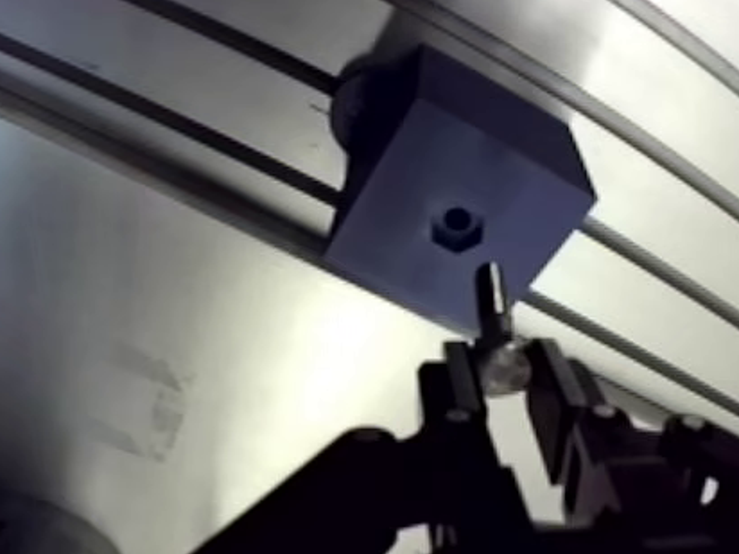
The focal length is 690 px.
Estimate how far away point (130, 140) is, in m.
0.32
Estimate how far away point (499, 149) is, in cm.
22.8
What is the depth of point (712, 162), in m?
0.29
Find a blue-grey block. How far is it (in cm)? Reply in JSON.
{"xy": [469, 187], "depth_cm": 23.6}
